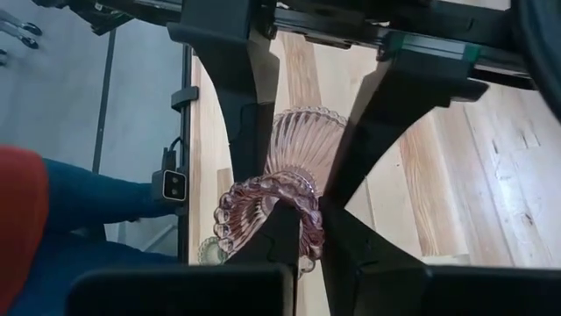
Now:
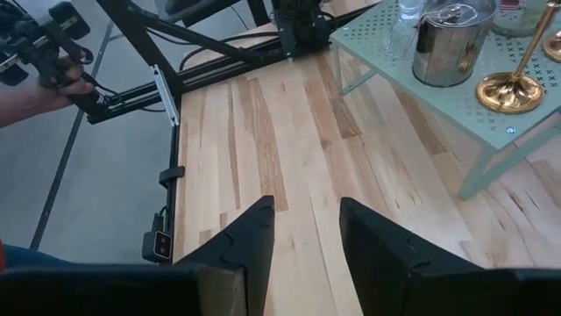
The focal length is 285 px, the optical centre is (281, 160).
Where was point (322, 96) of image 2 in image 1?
out of view
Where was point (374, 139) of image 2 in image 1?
hidden
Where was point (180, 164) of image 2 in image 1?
[193, 84]
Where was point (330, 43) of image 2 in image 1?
out of view
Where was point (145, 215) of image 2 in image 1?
hidden
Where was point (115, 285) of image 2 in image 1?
on the gripper
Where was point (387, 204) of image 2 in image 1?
[476, 145]
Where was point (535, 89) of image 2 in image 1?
out of view
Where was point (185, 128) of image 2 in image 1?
hidden
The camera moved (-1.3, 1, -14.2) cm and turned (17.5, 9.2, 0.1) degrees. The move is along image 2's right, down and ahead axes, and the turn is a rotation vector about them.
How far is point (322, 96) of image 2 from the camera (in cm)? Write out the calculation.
In image 1: out of view, so can't triangulate
Depth ≈ 63.9 cm
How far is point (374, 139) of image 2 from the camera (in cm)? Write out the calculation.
In image 1: hidden, so can't triangulate
Depth ≈ 54.4 cm
